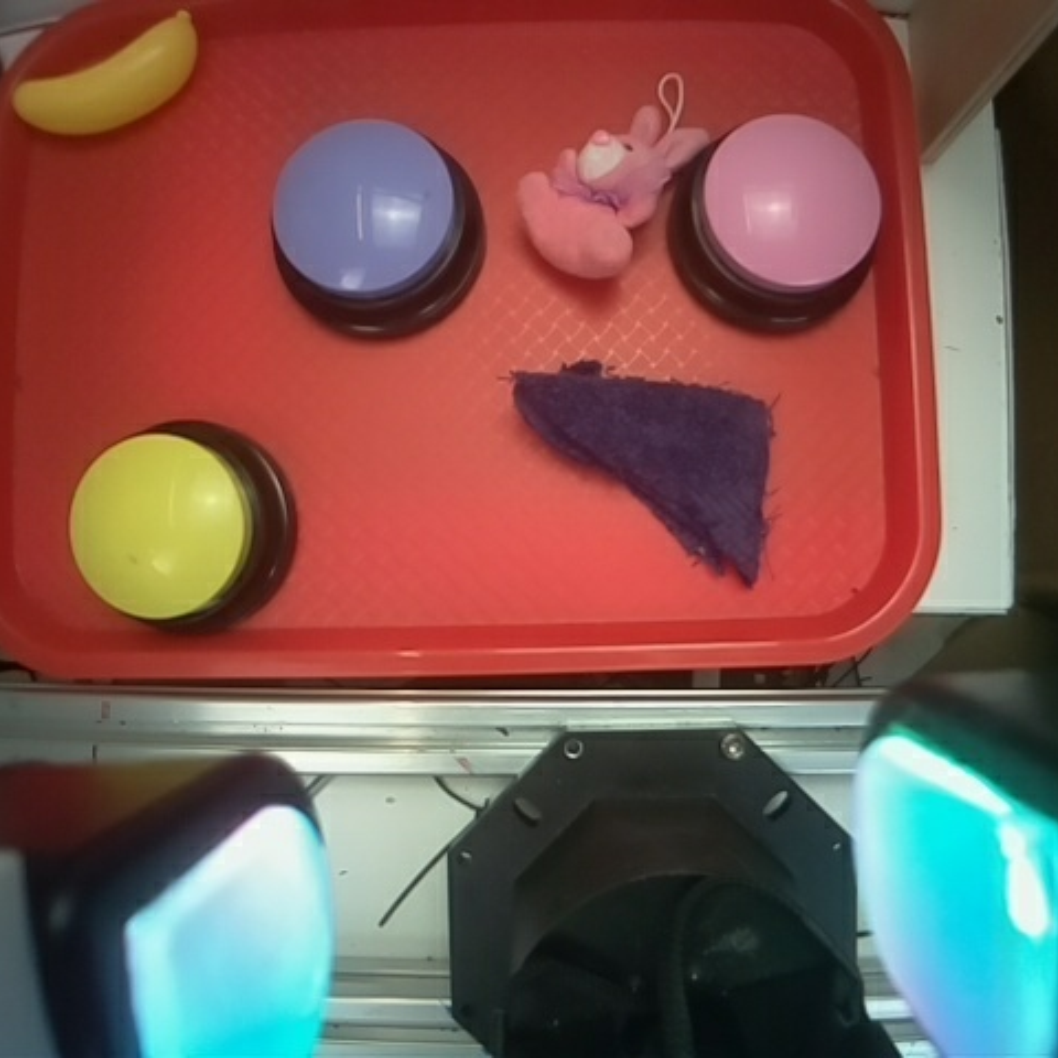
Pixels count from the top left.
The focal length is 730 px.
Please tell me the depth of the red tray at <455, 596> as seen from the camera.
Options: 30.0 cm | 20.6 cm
30.0 cm
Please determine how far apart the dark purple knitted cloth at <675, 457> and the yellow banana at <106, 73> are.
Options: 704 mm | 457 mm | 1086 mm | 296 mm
296 mm
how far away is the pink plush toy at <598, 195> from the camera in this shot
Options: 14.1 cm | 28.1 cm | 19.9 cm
28.1 cm
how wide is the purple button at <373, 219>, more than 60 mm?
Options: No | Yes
Yes
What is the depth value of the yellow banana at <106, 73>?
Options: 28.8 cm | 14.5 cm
28.8 cm
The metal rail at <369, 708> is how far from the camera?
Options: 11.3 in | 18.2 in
11.3 in
